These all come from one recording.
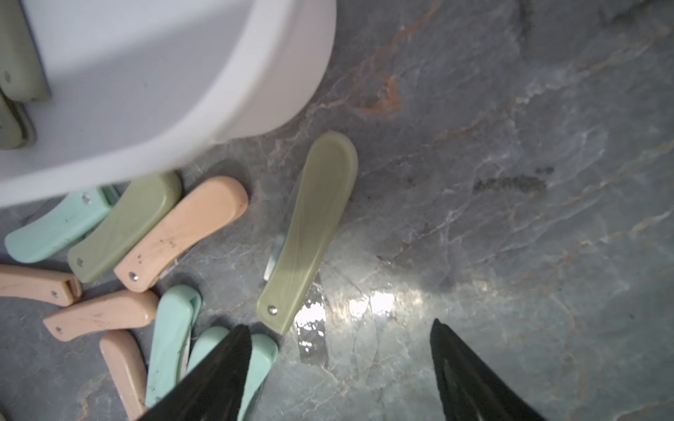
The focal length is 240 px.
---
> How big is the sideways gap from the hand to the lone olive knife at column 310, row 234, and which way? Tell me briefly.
Approximately 14 mm left.
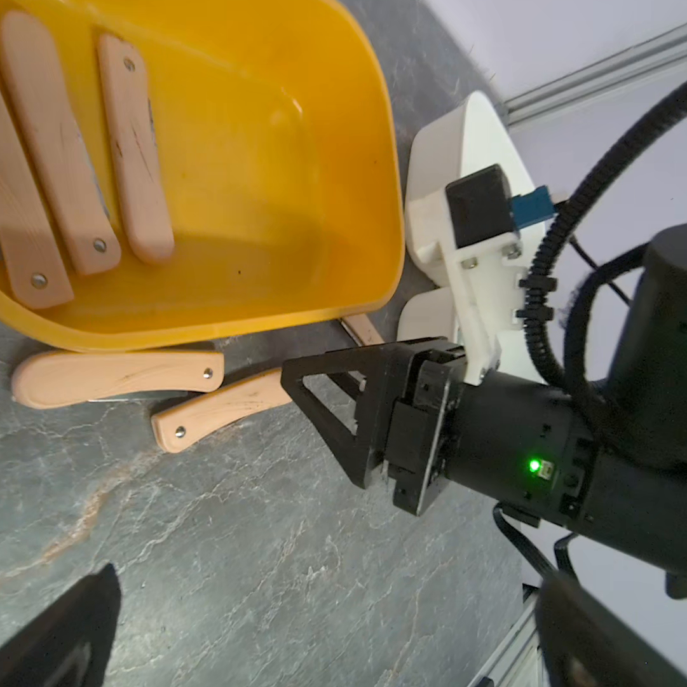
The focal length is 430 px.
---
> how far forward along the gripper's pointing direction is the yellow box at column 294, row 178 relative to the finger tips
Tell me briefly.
257 mm in the pointing direction.
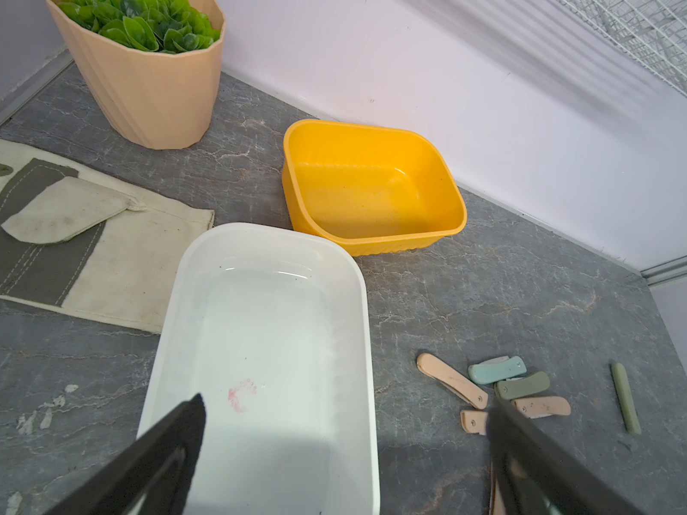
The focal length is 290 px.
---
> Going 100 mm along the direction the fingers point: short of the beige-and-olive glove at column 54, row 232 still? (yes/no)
Yes
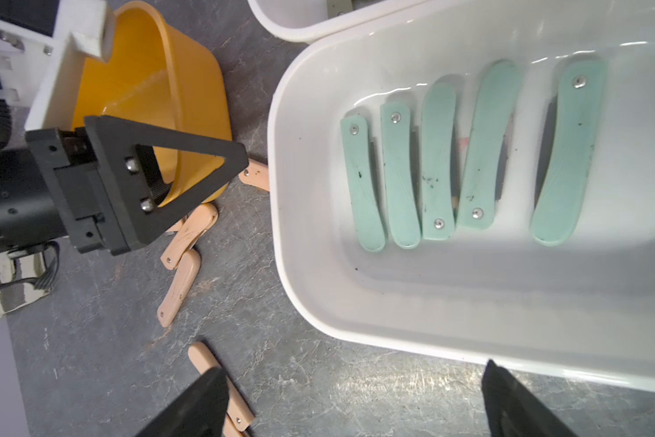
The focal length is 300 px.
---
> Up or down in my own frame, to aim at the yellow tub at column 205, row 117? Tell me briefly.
Nudge it up.
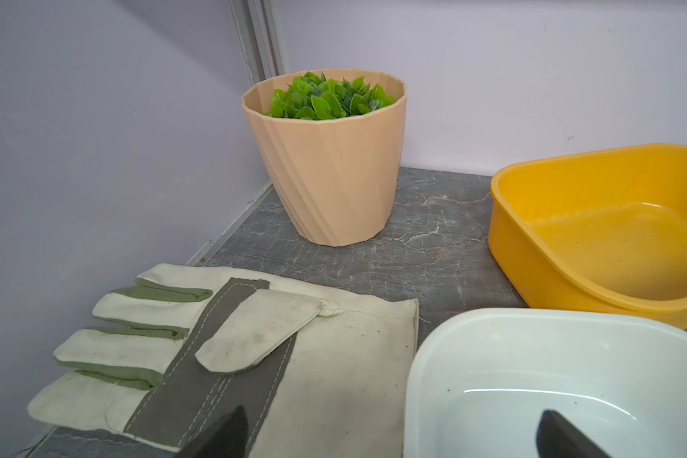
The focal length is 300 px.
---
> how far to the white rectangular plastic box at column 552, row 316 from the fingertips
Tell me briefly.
120 mm.
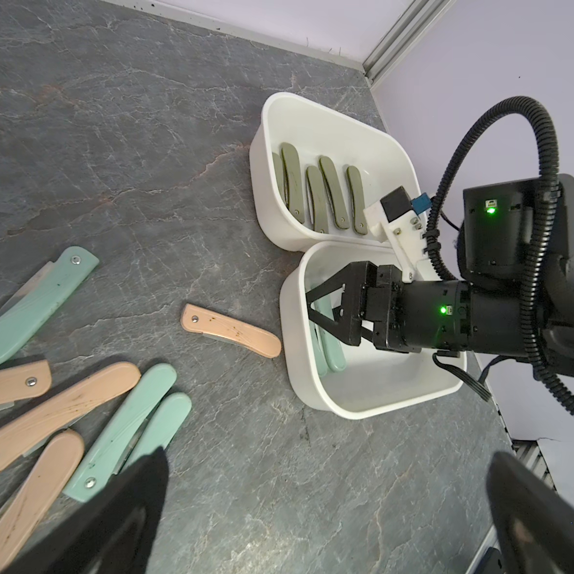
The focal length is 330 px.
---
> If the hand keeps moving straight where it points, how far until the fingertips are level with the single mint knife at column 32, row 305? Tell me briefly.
137 mm forward.
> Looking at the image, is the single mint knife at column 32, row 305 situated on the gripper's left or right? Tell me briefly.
I'd say left.
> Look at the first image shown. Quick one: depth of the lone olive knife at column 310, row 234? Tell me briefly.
Approximately 115 mm.
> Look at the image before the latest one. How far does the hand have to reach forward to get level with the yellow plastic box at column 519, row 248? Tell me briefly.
146 mm in the pointing direction.
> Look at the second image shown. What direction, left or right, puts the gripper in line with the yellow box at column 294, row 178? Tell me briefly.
That's left.
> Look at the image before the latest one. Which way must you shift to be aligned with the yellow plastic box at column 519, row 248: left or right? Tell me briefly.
From what I can see, right.
